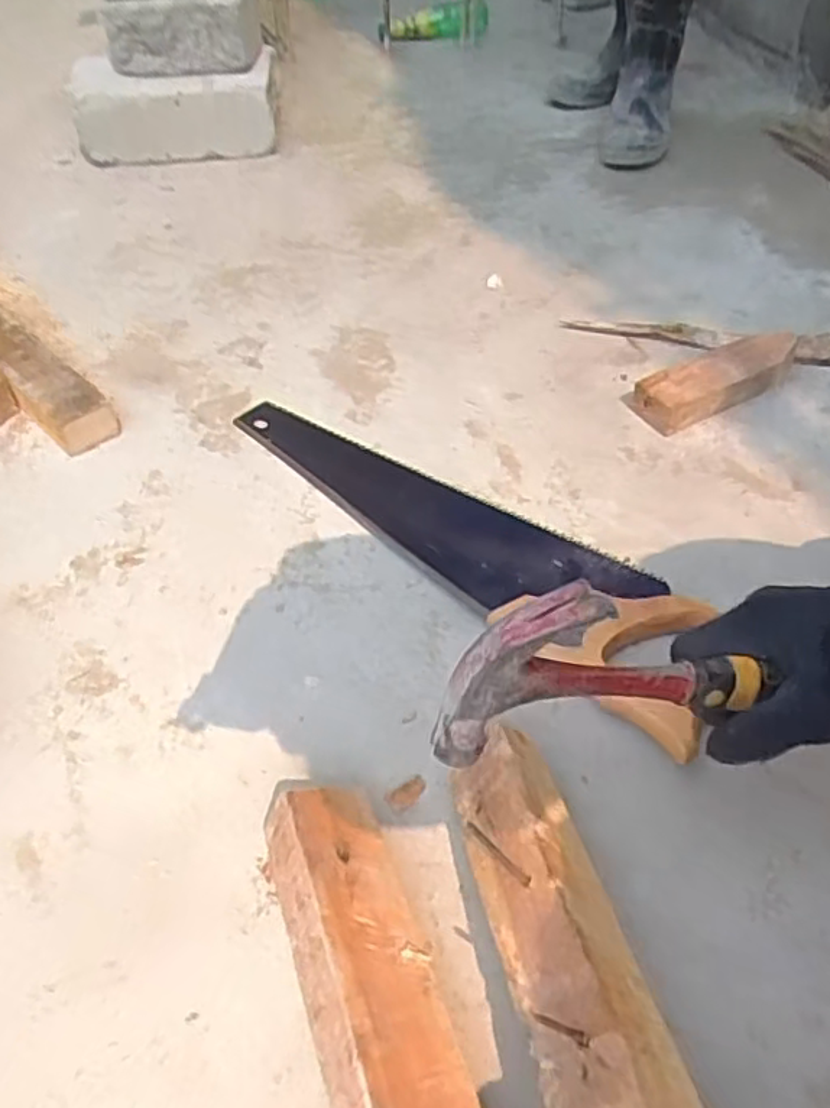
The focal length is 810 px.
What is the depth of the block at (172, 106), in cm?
127.2
